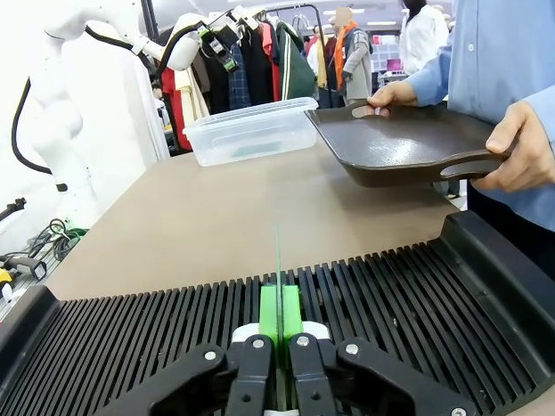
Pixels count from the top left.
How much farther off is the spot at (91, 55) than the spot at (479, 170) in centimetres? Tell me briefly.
Just about 125.0cm.
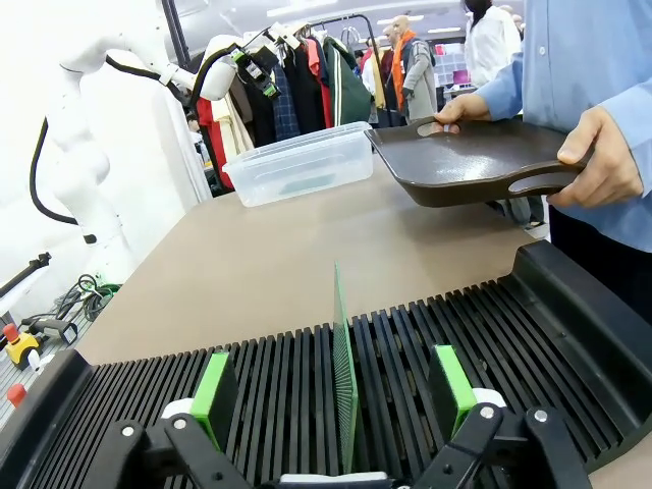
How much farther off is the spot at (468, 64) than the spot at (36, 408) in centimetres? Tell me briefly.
Just about 194.2cm.
